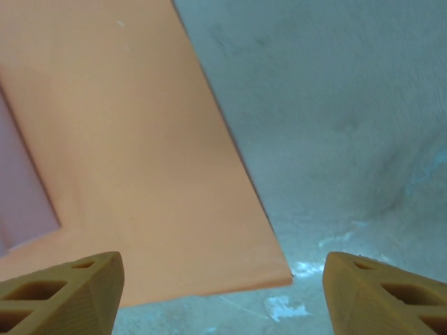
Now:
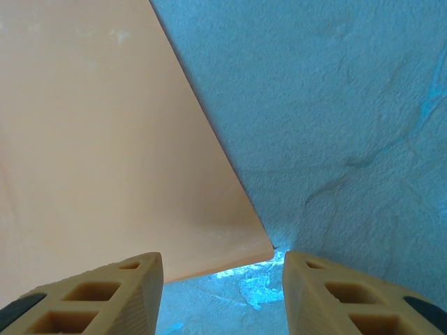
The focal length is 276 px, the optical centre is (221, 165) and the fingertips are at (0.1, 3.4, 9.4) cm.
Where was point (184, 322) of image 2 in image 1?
[216, 327]
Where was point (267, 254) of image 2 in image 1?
[286, 280]
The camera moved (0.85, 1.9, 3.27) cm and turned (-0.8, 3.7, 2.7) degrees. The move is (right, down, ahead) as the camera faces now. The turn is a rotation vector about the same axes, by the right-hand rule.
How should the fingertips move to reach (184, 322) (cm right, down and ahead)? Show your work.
Match in image 1: (216, 327)
Lens distortion: small
Corrected for the turn = (216, 327) rotated by (0.8, -3.7, -2.7) degrees = (206, 323)
Disparity in x = 206 - 184 = 22 px
Pixels from centre = 206 - 221 = -15 px
Depth = (focal length * move right - pixels from centre * move ahead) / disparity = (276 * 0.85 - (-15) * 3.27) / 22 = (234.6 - (-49.05)) / 22 = 283.65 / 22 = 12.9 cm
Right of the camera = (x - centre x) * depth / focal length = (184 - 221) * 12.9 / 276 = -1.7 cm
Down from the camera = (y - centre y) * depth / focal length = (322 - 165) * 12.9 / 276 = 7.3 cm
From the fingertips = (right, down, depth) - fingertips = (-1.7, 7.3, 12.9) - (0.1, 3.4, 9.4) = (-1.8, 3.9, 3.5) cm
If I closed now, would that point be between the fingertips? no
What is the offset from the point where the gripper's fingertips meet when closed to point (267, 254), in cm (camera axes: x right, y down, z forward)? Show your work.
Match in image 1: (286, 280)
Lens distortion: small
Corrected for the turn = (286, 280) rotated by (0.8, -3.7, -2.7) degrees = (272, 271)
Disparity in y = 271 - 254 = 17 px
Pixels from centre = 271 - 165 = 106 px
Depth = (focal length * move down - pixels from centre * move ahead) / disparity = (276 * 1.9 - 106 * 3.27) / 17 = (524.4 - 346.62) / 17 = 177.78 / 17 = 10.5 cm
Right of the camera = (x - centre x) * depth / focal length = (267 - 221) * 10.5 / 276 = 1.8 cm
Down from the camera = (y - centre y) * depth / focal length = (254 - 165) * 10.5 / 276 = 3.4 cm
From the fingertips = (right, down, depth) - fingertips = (1.8, 3.4, 10.5) - (0.1, 3.4, 9.4) = (1.7, 0.0, 1.1) cm
If I closed now, would that point be between the fingertips? maybe
